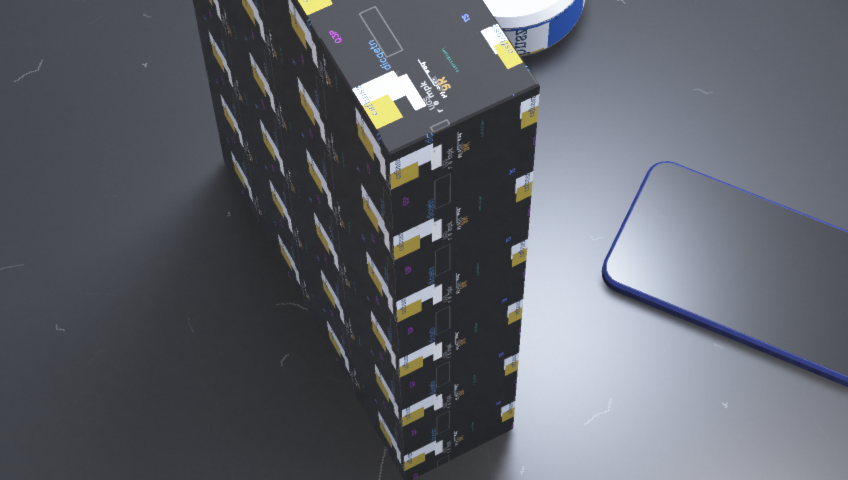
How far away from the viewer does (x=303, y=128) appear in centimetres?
76.4

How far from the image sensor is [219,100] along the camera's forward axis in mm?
922

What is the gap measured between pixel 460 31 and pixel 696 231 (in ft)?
1.057

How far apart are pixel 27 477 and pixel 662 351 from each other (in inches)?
11.95

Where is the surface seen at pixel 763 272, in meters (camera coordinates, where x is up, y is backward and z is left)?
(-0.016, -0.952, -0.163)

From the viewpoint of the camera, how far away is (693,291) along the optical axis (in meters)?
0.947

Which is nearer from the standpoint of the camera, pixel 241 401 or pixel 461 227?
pixel 461 227

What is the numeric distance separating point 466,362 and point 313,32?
204mm

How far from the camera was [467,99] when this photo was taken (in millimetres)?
658

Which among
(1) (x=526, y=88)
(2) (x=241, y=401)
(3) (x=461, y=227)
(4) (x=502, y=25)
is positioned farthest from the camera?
(4) (x=502, y=25)

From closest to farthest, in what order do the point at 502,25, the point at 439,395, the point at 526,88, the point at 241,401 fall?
the point at 526,88 → the point at 439,395 → the point at 241,401 → the point at 502,25

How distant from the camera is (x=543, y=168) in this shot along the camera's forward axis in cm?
99.0

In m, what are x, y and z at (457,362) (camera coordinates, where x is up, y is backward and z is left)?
(-0.051, -0.823, -0.014)

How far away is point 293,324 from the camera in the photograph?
950 mm

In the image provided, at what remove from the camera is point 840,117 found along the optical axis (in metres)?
1.002

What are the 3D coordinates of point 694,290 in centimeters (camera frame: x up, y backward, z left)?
(-2.4, -94.7, -13.0)

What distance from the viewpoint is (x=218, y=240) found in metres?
0.972

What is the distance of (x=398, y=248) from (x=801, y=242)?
12.42 inches

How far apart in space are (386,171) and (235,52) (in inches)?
7.33

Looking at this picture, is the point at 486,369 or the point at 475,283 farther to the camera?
the point at 486,369

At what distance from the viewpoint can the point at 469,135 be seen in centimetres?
66.6

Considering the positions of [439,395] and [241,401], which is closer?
[439,395]

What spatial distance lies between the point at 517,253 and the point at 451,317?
1.59 inches
